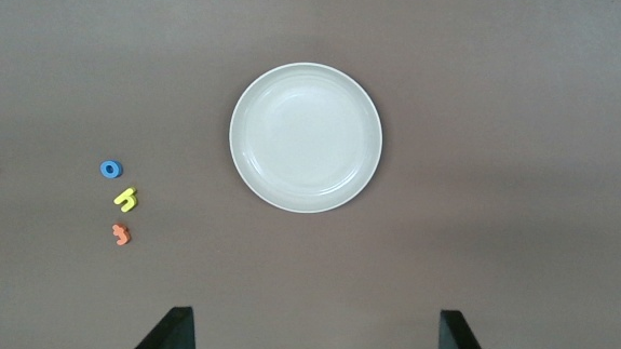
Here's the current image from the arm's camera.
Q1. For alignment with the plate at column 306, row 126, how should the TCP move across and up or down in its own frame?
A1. Left: 4.2 centimeters / up: 6.7 centimeters.

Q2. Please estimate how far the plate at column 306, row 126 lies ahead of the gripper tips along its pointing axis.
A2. 40.8 centimeters.

